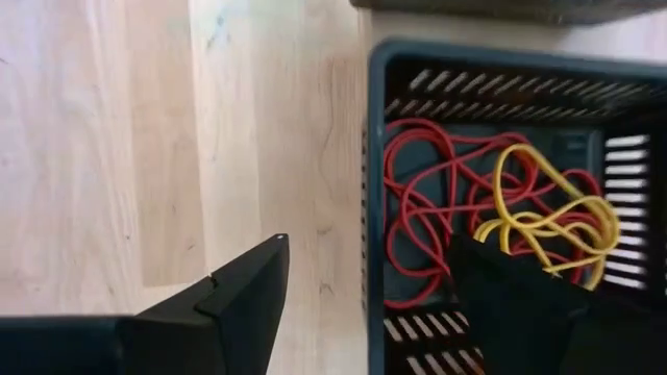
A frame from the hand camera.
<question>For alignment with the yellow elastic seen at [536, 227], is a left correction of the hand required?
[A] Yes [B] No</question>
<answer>B</answer>
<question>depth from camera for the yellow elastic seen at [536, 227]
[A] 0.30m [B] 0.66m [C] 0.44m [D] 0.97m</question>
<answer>A</answer>
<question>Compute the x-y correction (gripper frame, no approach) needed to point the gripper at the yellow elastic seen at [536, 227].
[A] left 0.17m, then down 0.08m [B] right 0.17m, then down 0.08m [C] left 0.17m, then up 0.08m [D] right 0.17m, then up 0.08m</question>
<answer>B</answer>
